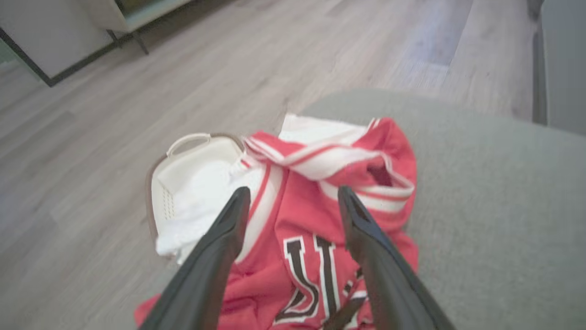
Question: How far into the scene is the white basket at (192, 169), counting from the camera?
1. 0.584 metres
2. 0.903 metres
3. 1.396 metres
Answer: 1

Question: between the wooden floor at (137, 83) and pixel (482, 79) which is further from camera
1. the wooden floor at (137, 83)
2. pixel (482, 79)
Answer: 1

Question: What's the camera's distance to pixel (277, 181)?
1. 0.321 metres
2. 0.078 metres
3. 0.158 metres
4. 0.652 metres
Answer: 3

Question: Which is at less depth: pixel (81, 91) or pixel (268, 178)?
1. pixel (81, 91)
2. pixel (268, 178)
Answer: 2

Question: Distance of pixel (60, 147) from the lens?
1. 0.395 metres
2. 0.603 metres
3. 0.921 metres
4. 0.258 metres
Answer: 3

